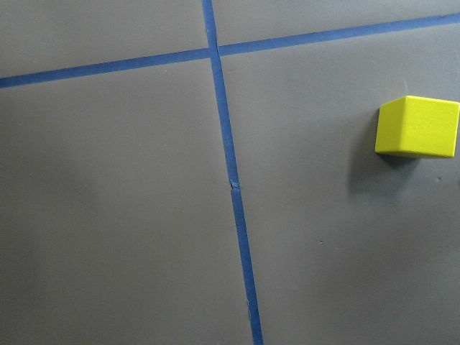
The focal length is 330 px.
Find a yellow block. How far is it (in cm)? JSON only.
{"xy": [417, 127], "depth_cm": 29.0}
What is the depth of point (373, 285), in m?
0.34
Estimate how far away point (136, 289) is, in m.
0.34
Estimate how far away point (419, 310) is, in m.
0.35
